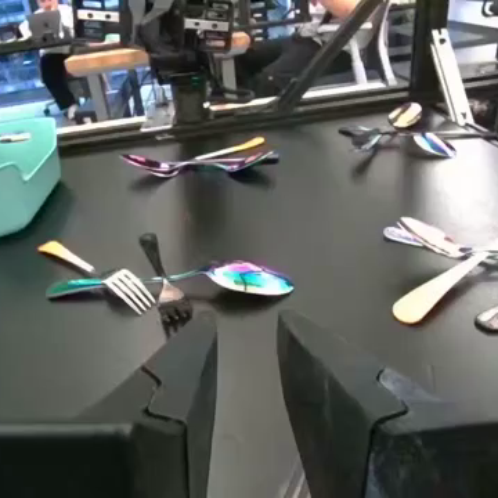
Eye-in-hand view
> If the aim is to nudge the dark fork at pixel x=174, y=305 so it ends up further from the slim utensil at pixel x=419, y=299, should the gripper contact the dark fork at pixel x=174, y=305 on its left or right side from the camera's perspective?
Right.
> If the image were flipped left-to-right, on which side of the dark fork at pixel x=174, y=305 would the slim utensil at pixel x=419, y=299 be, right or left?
Left.
